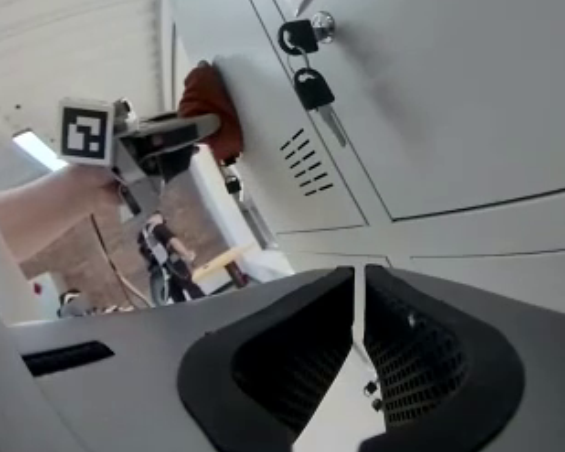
How far off is the surface at [417, 174] from whoever took this picture? Answer: 5.6 in.
Is the distance from the camera to the surface at [489, 236] smaller than the distance from the camera to the surface at [322, 196]? Answer: Yep.
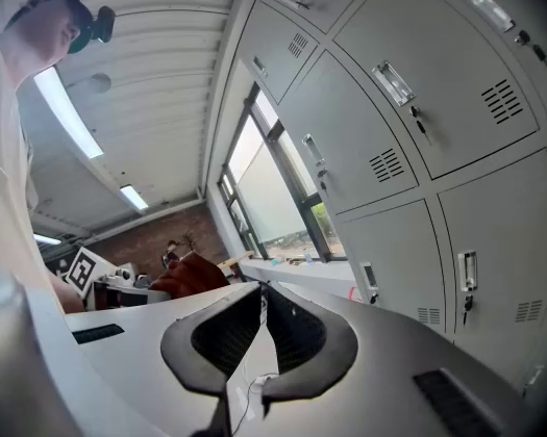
How far off is the surface at [135, 173] from whoever took this picture? Answer: 81.3 in.
Is the distance from the camera to the surface at [207, 119] smaller than the distance from the camera to the surface at [199, 198]? Answer: Yep.
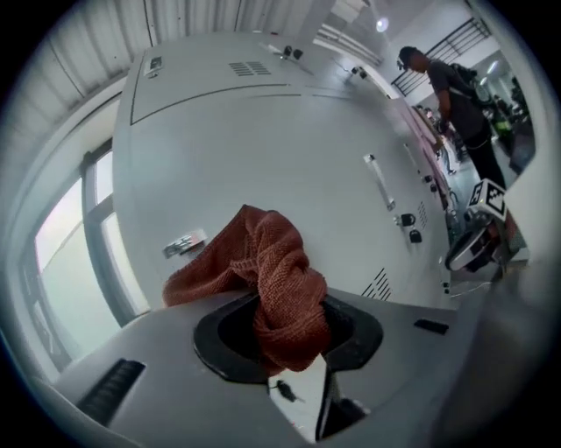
How far off is the surface at [230, 198] from whoever took this picture? Answer: 4.7 in.
Is the distance from the camera to the surface at [217, 184] smaller than the distance from the camera to the surface at [344, 107]? Answer: Yep.
